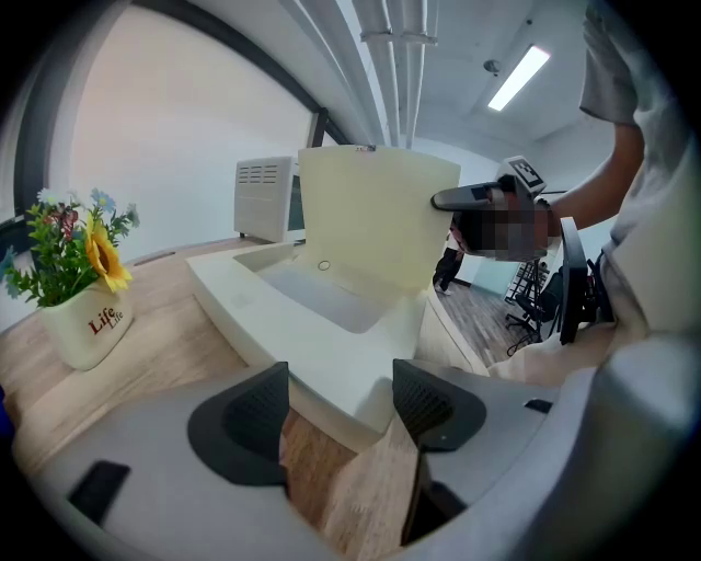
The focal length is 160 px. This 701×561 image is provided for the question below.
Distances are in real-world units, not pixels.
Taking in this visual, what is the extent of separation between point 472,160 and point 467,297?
8.184ft

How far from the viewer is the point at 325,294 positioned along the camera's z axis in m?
0.22

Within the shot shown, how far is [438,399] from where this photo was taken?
5.1cm

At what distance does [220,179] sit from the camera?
0.66 m

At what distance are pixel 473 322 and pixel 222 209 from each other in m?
2.68

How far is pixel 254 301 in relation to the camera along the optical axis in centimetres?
12.8

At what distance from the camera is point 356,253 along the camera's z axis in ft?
1.01

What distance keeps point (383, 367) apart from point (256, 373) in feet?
0.26

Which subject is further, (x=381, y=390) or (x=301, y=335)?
(x=301, y=335)

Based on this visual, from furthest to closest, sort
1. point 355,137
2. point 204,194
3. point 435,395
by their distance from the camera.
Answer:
point 355,137 > point 204,194 > point 435,395

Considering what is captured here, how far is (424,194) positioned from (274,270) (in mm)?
273

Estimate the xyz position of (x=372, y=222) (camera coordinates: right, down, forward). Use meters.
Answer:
(0.044, -0.100, 0.270)

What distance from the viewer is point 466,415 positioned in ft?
0.12

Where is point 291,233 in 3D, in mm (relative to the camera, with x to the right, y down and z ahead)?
(-174, -151, 496)

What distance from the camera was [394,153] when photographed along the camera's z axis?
0.21 metres

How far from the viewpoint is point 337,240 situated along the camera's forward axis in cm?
31.4

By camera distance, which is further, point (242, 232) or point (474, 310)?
point (474, 310)

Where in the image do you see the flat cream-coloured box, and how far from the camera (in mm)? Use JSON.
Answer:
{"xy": [286, 313], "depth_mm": 124}
